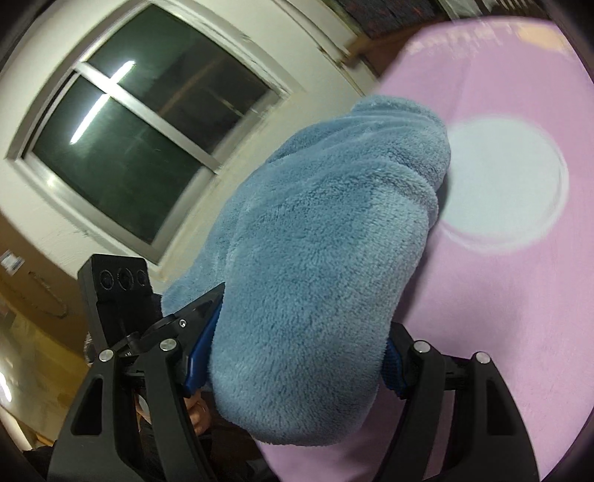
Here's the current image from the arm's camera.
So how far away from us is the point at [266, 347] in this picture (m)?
It's about 0.08 meters away.
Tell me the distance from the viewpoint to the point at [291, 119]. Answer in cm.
Maybe 104 centimeters.
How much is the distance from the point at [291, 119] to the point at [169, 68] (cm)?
I get 72 centimeters.
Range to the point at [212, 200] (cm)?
Close to 101 centimeters.
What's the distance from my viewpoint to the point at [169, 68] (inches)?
30 inches, roughly.
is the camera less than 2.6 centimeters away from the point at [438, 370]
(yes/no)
no
